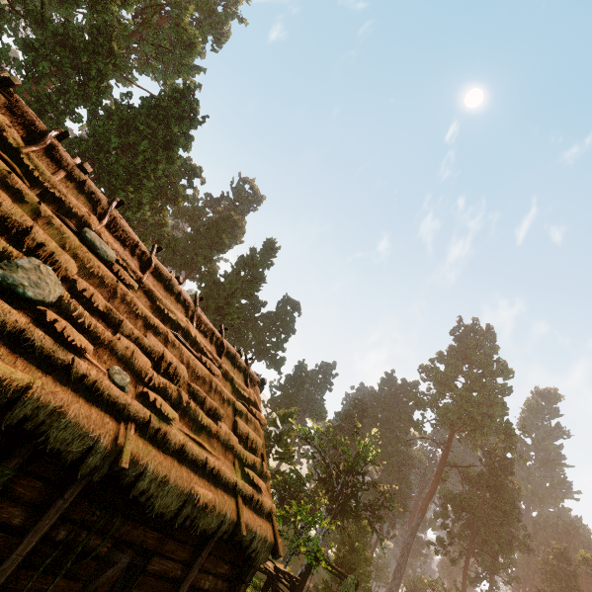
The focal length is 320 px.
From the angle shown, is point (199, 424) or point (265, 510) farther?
point (265, 510)

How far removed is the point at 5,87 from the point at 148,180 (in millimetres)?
28485

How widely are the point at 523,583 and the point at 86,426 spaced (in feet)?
316

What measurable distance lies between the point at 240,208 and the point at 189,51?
25.9m

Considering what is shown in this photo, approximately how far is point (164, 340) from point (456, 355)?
6878 centimetres

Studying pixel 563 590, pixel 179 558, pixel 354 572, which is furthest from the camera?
pixel 563 590

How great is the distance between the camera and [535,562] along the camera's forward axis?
62.9 m

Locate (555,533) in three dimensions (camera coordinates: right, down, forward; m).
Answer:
(54.07, 49.49, 65.79)

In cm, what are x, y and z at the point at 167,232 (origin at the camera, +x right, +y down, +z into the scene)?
(-1650, -804, 4052)

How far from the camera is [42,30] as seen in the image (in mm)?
23876

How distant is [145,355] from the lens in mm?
7629

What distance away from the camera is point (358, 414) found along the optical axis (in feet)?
191

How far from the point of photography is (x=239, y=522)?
309 inches

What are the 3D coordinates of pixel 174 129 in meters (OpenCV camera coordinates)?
(-11.85, -16.12, 30.89)

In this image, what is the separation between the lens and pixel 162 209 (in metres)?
39.7

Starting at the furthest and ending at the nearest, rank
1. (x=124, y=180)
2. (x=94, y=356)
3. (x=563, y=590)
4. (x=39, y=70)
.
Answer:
(x=563, y=590), (x=124, y=180), (x=39, y=70), (x=94, y=356)

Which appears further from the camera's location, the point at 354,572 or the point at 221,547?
the point at 354,572

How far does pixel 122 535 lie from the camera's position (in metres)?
6.09

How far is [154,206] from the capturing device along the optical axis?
37767 mm

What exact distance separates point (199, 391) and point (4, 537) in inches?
180

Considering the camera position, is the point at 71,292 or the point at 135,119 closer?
the point at 71,292

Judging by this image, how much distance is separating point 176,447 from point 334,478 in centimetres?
2615

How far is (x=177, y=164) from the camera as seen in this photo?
1348 inches
